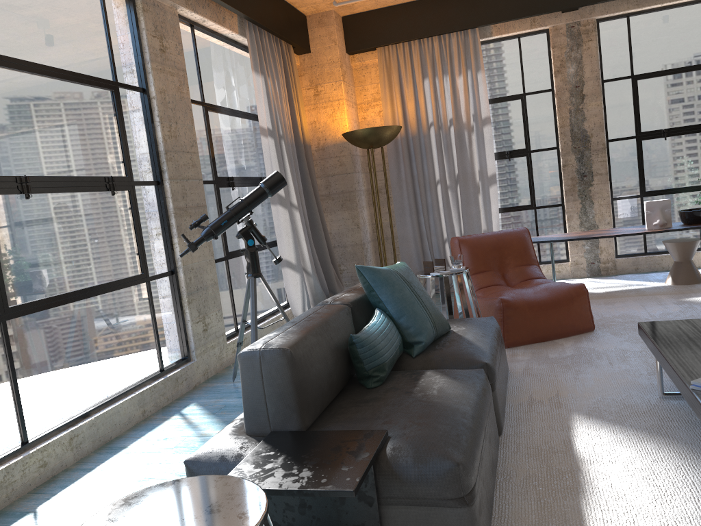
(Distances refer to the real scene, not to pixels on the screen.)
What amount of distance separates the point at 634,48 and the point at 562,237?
220cm

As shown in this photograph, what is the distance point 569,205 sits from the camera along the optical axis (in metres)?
6.60

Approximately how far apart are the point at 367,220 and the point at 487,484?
515 centimetres

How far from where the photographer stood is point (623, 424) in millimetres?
2699

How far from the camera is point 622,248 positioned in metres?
6.60

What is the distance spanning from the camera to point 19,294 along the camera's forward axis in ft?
9.73

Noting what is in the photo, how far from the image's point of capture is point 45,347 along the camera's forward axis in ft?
10.1

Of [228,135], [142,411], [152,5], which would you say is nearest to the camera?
[142,411]

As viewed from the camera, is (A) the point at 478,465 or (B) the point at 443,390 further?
(B) the point at 443,390

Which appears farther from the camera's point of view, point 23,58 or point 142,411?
point 142,411

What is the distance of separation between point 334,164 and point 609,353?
3.85m

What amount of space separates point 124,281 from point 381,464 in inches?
95.8

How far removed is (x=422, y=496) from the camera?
5.89 feet

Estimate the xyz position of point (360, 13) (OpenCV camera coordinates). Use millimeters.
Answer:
(111, -2779, 6762)

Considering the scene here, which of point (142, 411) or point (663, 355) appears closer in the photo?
point (663, 355)

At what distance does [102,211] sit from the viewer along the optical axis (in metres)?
3.60

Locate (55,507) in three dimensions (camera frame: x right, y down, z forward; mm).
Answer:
(-1275, 1059, 2626)

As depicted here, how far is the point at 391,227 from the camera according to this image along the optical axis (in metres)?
6.28

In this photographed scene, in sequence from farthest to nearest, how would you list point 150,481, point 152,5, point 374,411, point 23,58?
point 152,5
point 23,58
point 150,481
point 374,411

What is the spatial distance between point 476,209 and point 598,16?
7.59 ft

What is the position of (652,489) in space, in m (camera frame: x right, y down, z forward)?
(1.07, 0.80, 2.15)

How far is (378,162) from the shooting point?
23.4 feet

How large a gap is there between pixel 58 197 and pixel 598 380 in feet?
10.1
